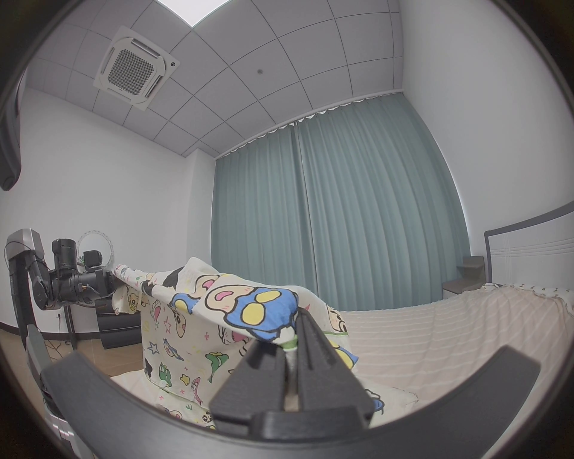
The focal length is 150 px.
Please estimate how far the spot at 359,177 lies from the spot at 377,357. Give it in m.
1.615 meters
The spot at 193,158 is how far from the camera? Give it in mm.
2326 millimeters
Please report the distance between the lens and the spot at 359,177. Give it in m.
1.578 meters
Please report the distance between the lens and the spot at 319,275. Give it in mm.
1613 millimeters
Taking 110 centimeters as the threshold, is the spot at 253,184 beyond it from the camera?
Yes
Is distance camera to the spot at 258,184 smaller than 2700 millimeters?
Yes
